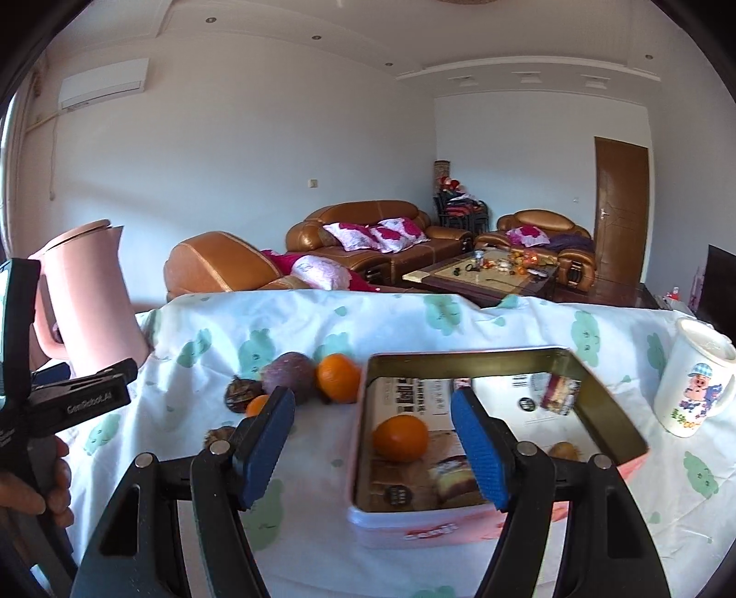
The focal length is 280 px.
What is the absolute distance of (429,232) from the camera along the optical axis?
3431mm

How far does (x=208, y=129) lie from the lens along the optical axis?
5.536 ft

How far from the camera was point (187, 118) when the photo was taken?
1510 mm

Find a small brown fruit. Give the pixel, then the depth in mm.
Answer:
(564, 451), 146 mm

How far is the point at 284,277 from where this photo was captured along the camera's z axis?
47.48 inches

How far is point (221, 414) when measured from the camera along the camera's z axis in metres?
0.234

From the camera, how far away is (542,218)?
10.350ft

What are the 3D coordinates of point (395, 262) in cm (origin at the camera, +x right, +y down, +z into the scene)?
(20.2, -45.3, 234.1)

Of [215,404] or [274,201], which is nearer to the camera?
[215,404]

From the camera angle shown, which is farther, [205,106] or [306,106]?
[306,106]

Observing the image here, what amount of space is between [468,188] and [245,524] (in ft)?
15.486

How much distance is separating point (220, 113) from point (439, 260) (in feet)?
8.581

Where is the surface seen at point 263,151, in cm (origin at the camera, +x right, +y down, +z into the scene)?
(-99.1, -152.5, 214.9)

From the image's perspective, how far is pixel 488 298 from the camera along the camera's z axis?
140.3cm

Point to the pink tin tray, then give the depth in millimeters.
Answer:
[502, 364], 246 millimeters

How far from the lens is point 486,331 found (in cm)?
26.7

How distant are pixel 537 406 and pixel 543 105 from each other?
468.7cm

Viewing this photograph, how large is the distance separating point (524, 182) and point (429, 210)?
5.222ft

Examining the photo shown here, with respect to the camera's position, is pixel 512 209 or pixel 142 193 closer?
pixel 142 193

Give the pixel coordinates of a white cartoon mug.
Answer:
[695, 382]
